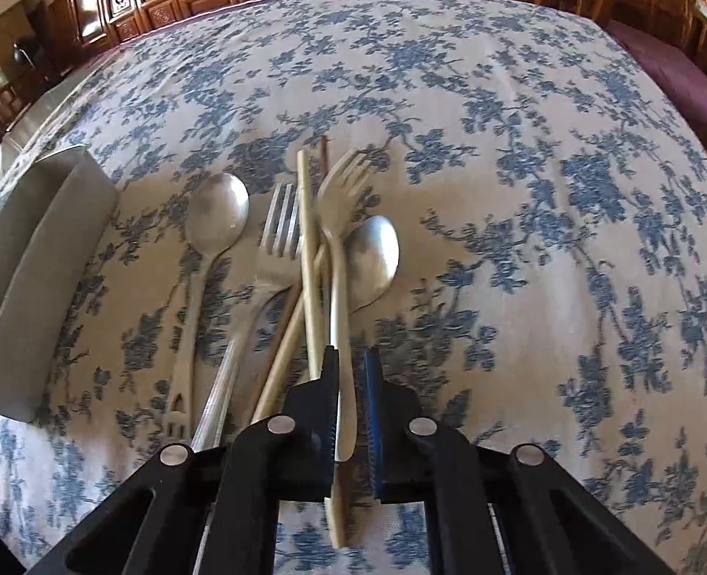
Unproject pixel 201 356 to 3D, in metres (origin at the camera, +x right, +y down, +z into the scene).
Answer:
(-0.075, 0.035, 0.157)

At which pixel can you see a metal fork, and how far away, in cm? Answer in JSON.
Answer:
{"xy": [280, 224], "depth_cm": 19.0}

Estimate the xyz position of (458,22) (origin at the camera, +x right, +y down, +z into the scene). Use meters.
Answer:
(0.131, -0.325, 0.318)

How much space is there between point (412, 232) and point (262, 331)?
3.57 inches

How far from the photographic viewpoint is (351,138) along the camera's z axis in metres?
0.22

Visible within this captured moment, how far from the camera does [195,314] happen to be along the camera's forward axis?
0.17 meters

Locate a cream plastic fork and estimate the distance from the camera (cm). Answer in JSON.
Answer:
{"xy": [345, 188], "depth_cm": 18.7}

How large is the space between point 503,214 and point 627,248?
0.08 metres

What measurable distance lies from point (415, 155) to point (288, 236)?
0.10 metres

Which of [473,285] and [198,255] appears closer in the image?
[473,285]

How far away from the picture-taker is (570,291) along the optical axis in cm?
15.0

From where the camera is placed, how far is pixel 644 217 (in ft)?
0.54

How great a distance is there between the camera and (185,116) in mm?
270

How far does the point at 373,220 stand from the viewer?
0.565 ft

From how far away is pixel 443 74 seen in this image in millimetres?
251

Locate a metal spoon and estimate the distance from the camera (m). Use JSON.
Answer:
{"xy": [216, 215], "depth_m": 0.198}

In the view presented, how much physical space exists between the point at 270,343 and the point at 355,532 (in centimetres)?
9.3

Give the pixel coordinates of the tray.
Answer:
(45, 254)

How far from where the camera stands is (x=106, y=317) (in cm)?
17.5

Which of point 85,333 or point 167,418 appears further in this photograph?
point 85,333

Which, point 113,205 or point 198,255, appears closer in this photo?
point 198,255
